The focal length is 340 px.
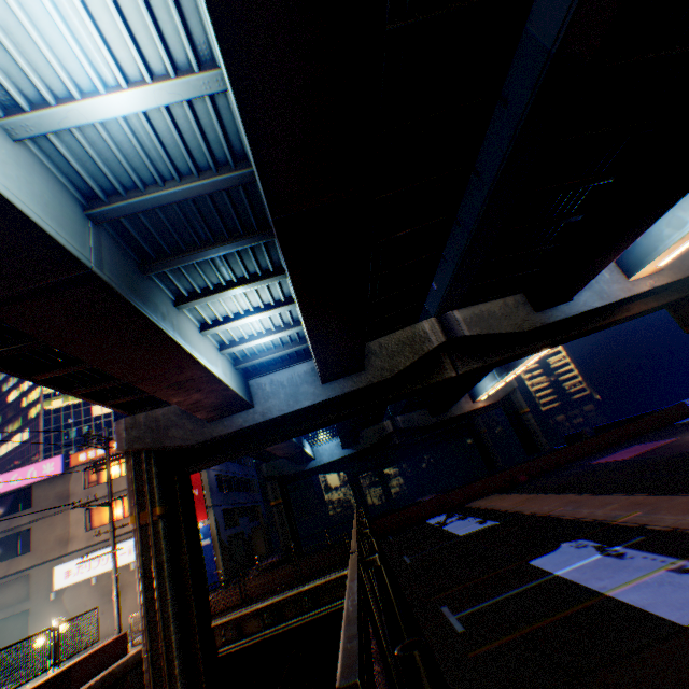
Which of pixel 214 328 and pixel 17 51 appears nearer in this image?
pixel 17 51

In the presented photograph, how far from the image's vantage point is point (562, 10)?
7777 millimetres

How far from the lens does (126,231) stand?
24.9ft

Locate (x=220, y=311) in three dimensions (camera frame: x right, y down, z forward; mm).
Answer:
(-4094, -1081, 11344)

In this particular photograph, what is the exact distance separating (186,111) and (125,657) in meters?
18.6

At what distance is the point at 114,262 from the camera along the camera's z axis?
23.2 ft

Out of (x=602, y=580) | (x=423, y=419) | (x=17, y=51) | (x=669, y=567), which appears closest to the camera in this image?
(x=17, y=51)

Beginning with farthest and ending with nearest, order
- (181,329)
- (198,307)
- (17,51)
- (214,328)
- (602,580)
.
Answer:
(214,328) → (198,307) → (181,329) → (602,580) → (17,51)

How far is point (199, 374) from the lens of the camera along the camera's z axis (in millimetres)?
11227

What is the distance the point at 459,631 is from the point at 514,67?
13.4 m

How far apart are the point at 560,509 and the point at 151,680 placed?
1548cm

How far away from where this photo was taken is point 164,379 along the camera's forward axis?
423 inches

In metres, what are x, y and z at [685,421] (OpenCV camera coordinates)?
(20.40, 4.61, 20.62)

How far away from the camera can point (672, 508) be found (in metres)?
7.90

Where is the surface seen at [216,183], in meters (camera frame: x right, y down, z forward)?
(-2.54, -3.21, 6.87)

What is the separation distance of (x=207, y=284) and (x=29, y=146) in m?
4.81

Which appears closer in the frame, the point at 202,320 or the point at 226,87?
the point at 226,87

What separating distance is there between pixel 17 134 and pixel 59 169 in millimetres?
960

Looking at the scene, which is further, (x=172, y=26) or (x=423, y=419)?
(x=423, y=419)

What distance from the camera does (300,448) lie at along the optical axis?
30.4 meters

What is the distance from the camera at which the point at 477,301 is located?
17.6 m

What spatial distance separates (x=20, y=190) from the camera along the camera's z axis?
498cm

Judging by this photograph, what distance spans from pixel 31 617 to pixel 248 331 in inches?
1075
